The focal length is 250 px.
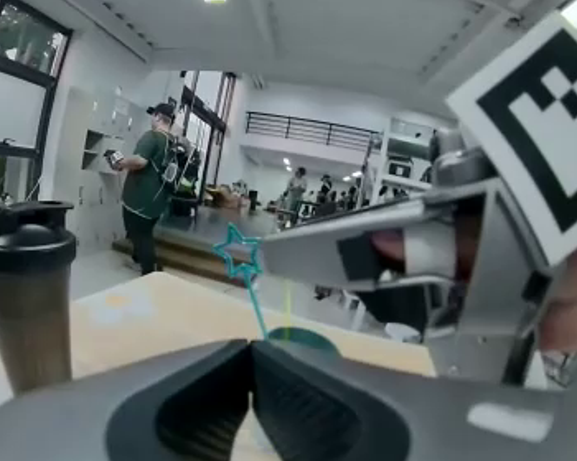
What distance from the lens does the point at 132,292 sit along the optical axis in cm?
45.1

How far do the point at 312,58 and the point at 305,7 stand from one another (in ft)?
2.893

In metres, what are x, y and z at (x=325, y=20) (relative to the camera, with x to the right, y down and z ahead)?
(0.455, -2.108, 2.073)

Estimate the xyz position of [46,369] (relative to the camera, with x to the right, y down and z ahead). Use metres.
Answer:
(-0.229, 0.144, 0.158)

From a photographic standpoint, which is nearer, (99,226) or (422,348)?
(422,348)

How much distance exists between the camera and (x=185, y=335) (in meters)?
0.378

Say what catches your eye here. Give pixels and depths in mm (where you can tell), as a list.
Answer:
- star (239,254)
- small green cup (299,335): 266 mm

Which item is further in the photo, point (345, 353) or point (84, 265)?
point (84, 265)

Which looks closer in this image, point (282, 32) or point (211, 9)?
point (211, 9)

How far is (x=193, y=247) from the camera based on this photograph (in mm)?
2942

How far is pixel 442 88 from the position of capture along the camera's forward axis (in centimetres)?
273.2

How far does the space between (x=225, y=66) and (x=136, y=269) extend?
2.769 m

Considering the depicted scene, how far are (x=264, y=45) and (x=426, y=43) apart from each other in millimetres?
1734

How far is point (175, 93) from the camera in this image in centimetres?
369.5

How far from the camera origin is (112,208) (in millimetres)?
2490

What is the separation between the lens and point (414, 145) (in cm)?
243.5

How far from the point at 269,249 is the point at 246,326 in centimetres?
36.6

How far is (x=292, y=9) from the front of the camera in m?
1.939
